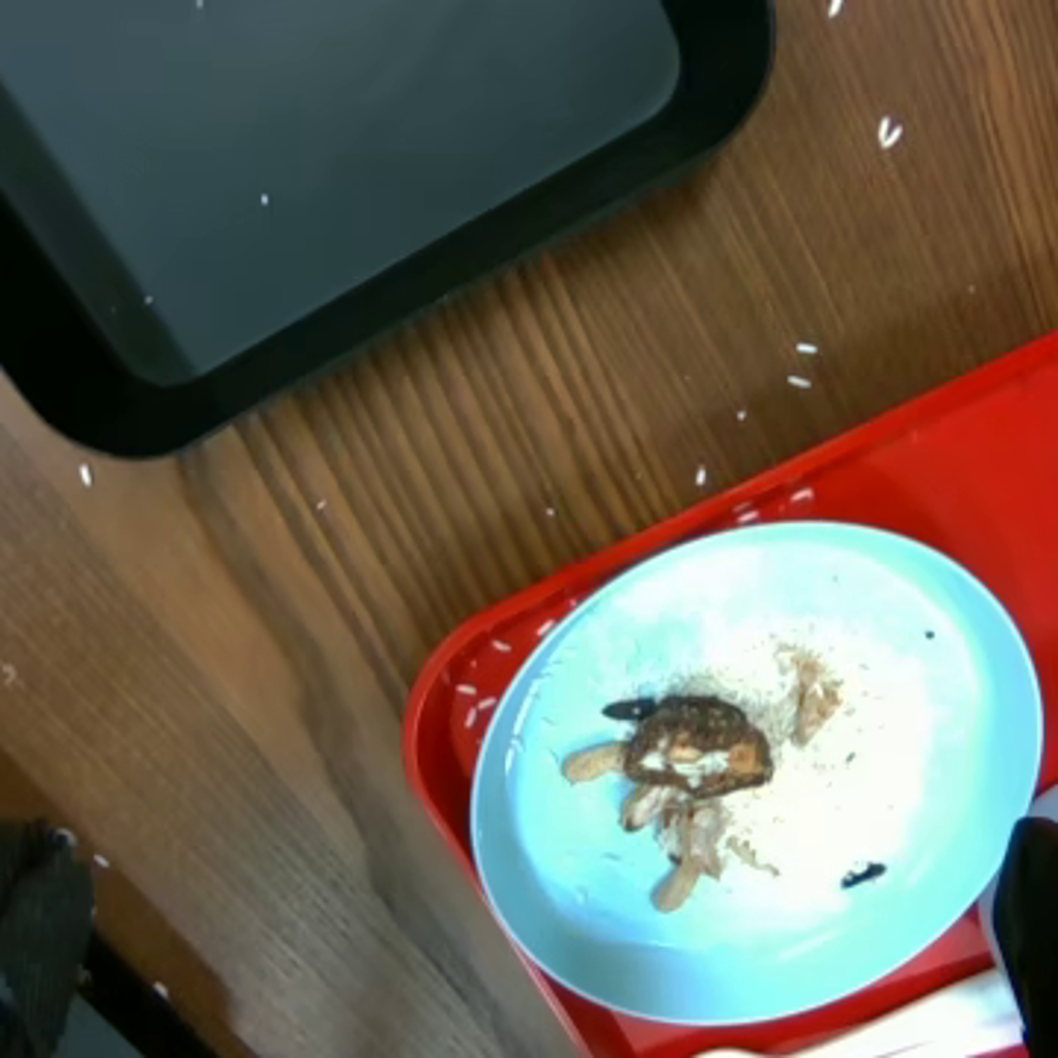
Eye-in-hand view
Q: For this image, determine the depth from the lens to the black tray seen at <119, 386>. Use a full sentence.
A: The camera is 24.6 cm from the black tray seen at <119, 386>.
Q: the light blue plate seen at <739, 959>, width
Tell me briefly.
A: The light blue plate seen at <739, 959>: about 18.4 cm.
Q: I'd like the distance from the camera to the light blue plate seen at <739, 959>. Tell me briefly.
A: It's 33.6 cm away.
